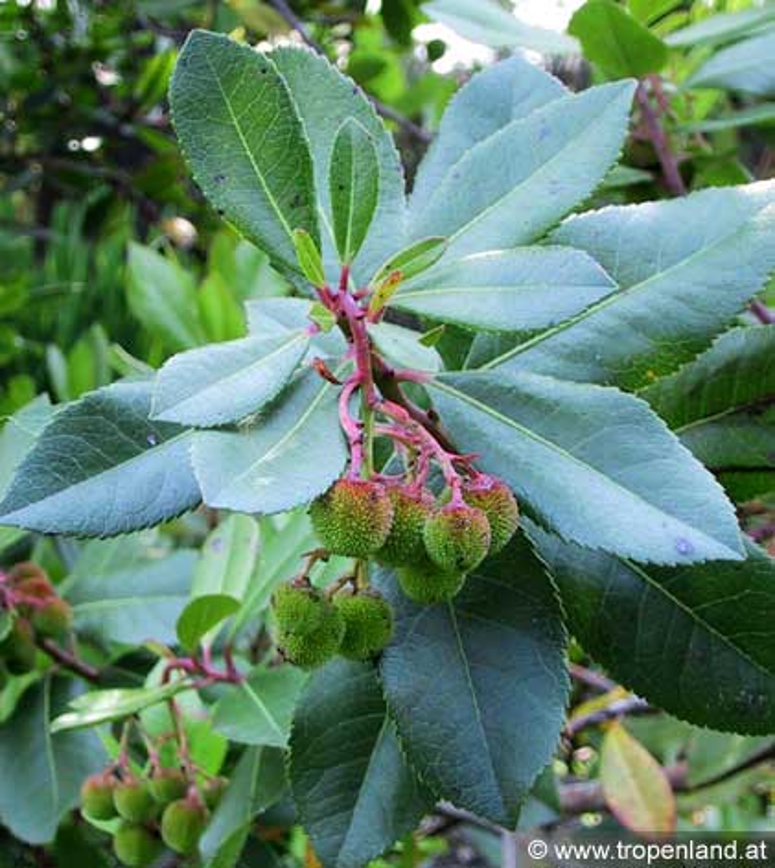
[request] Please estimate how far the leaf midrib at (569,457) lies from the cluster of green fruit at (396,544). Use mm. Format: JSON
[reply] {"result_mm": 37}
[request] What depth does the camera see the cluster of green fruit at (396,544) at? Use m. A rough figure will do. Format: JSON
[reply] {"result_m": 0.30}
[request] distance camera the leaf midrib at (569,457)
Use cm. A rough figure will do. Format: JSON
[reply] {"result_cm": 31}
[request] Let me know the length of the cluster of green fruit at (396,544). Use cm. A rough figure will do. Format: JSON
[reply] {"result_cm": 5}
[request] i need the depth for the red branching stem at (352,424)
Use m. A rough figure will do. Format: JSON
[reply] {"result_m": 0.30}
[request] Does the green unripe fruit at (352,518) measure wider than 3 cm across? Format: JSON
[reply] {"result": false}
